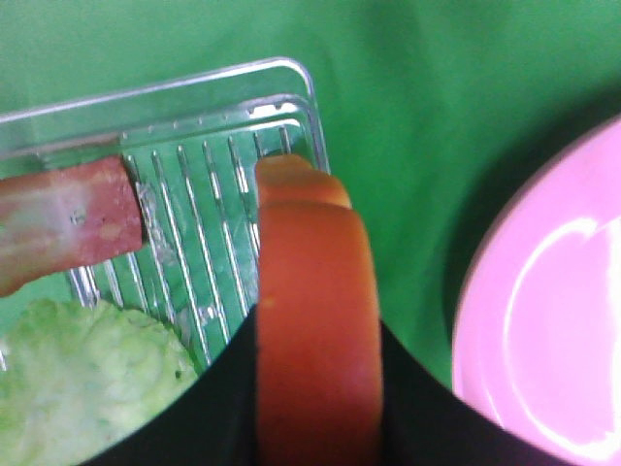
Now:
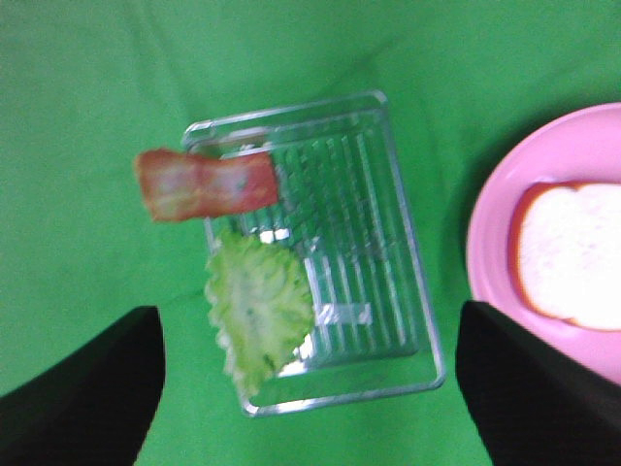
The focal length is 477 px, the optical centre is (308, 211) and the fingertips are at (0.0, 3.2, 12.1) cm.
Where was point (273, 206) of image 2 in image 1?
[135, 253]
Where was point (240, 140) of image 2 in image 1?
[73, 144]
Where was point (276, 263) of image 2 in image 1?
[145, 344]
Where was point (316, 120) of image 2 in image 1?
[204, 107]
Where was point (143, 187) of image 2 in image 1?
out of view
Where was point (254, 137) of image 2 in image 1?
[98, 139]
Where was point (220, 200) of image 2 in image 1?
[34, 250]
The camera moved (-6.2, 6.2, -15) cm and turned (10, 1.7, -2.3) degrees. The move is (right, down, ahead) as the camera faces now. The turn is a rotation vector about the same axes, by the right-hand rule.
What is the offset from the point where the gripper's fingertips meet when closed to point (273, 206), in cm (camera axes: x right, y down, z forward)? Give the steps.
In image 1: (135, 253)
Lens distortion: small
Corrected for the turn = (135, 253) rotated by (-10, -1.7, 2.3) degrees = (110, 332)
Shift in x = 110 - 273 = -163 px
Pixels from centre = 110 - 308 = -198 px
Depth = (focal length * move right - pixels from centre * move ahead) / shift = (477 * (-6.2) - (-198) * (-15)) / (-163) = (-2957.4 - 2970) / (-163) = -5927.4 / (-163) = 36.4 cm
Right of the camera = (x - centre x) * depth / focal length = (273 - 308) * 36.4 / 477 = -2.7 cm
Down from the camera = (y - centre y) * depth / focal length = (206 - 211) * 36.4 / 477 = -0.4 cm
From the fingertips = (right, down, depth) - fingertips = (-2.7, -0.4, 36.4) - (0.0, 3.2, 12.1) = (-2.7, -3.6, 24.3) cm
Between the fingers? no
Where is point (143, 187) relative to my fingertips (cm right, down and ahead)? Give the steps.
In image 1: out of view, so can't triangulate
Estimated depth ≈ 26.7 cm
Right of the camera = (x - centre x) * depth / focal length = (143 - 308) * 26.7 / 477 = -9.2 cm
Down from the camera = (y - centre y) * depth / focal length = (187 - 211) * 26.7 / 477 = -1.3 cm
From the fingertips = (right, down, depth) - fingertips = (-9.2, -1.3, 26.7) - (0.0, 3.2, 12.1) = (-9.2, -4.5, 14.6) cm
Between the fingers? no
